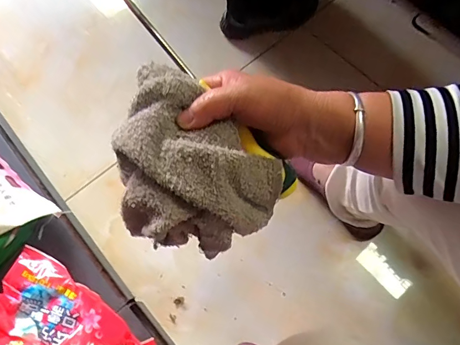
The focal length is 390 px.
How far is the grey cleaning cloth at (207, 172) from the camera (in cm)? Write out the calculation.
Endpoints: (154, 62), (155, 247)
True span ≈ 13.9 cm
Apparent span = √((155 − 154)² + (247 − 62)²) = 185 px
Depth = focal length × true span ÷ apparent span = 390 × 13.9 ÷ 185 = 29.3 cm
